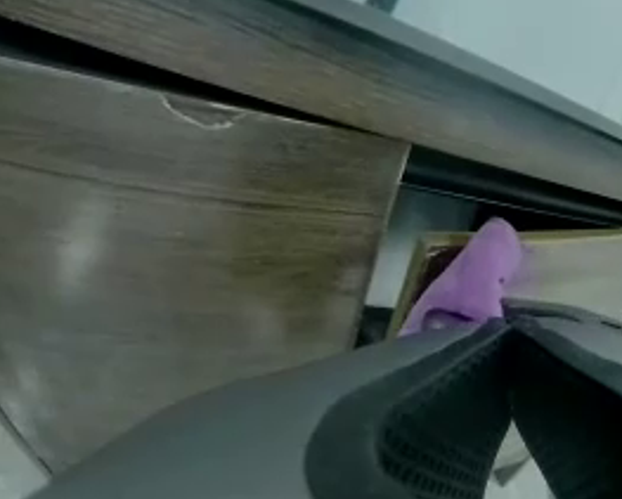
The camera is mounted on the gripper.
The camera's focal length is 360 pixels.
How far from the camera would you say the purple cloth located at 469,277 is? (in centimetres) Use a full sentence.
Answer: The camera is separated from the purple cloth located at 469,277 by 19.7 cm.
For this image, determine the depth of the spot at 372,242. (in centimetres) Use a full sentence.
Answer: The distance between the camera and the spot at 372,242 comes out to 27.4 cm.
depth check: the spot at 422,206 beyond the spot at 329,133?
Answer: yes
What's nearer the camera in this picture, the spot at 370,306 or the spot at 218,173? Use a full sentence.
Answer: Between the spot at 370,306 and the spot at 218,173, the one more in the foreground is the spot at 218,173.
